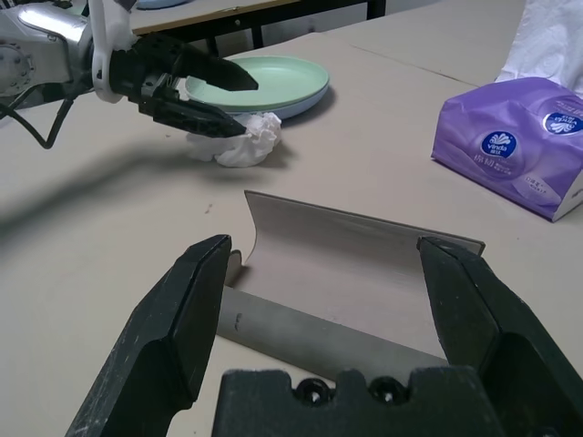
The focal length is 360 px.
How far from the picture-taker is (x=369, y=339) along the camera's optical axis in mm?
185

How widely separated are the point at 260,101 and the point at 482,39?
460 mm

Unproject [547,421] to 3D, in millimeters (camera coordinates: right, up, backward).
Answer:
(49, -38, -66)

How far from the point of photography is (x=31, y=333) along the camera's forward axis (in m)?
0.230

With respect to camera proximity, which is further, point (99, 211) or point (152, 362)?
point (99, 211)

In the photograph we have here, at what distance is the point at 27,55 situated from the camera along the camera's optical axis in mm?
273

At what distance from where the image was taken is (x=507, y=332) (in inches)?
2.96

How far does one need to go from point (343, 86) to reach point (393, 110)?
106 millimetres

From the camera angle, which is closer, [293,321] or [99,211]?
[293,321]

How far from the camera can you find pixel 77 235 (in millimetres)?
304

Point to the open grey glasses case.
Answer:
[350, 273]

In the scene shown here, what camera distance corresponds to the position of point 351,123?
1.398 ft

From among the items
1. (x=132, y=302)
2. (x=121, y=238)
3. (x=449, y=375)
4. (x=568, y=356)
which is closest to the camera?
(x=449, y=375)

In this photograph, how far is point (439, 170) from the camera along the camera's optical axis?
339mm

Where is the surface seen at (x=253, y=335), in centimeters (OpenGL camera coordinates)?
(-1.9, -6.7, -20.5)

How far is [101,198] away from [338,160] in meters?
0.236

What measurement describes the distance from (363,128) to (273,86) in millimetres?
168

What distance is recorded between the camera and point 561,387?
0.064 metres
